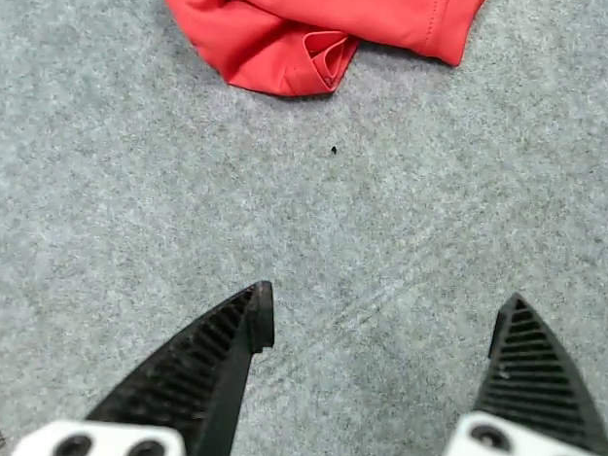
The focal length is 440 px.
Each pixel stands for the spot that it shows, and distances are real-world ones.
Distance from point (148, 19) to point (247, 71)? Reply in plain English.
About 0.086 m, straight-line.
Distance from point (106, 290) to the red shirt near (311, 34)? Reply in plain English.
About 0.205 m, straight-line.
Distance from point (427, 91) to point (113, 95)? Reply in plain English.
About 0.212 m, straight-line.
